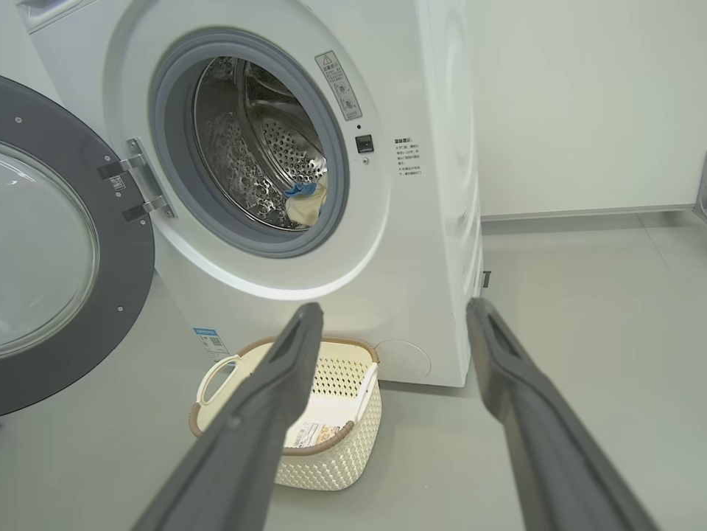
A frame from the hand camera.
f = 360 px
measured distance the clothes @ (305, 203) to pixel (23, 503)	77 cm
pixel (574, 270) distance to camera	88 cm
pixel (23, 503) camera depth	72 cm
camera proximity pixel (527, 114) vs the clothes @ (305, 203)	The clothes @ (305, 203)
